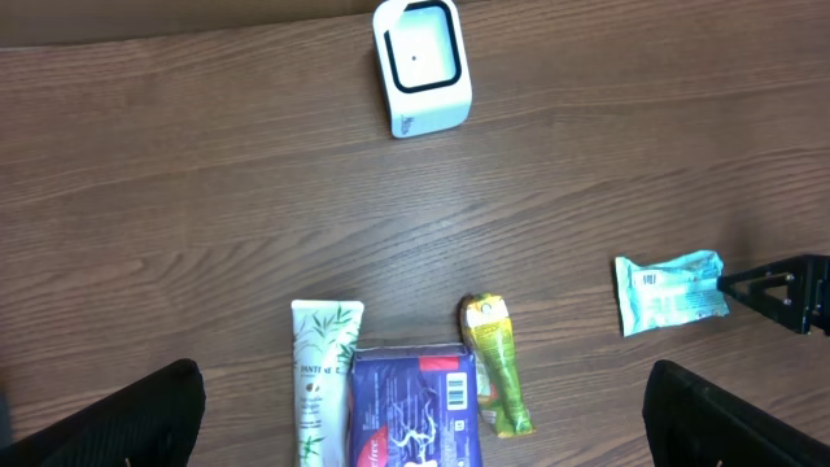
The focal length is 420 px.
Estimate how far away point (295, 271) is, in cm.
45.3
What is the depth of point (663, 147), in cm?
52.2
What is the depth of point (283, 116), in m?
0.481
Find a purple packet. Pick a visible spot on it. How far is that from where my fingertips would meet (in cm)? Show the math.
Where the fingertips would meet: pixel (412, 382), depth ≈ 9.5 cm
Purple packet: pixel (413, 382), depth ≈ 39.2 cm
Forward = object depth − fingertip depth = 39.2 − 9.5 = 29.7 cm
Right of the fingertips ≈ -0.3 cm
Down from the fingertips ≈ 10.5 cm
Total distance = √(forward² + right² + down²) = √(29.7² + (-0.3)² + 10.5²) = 31.5 cm
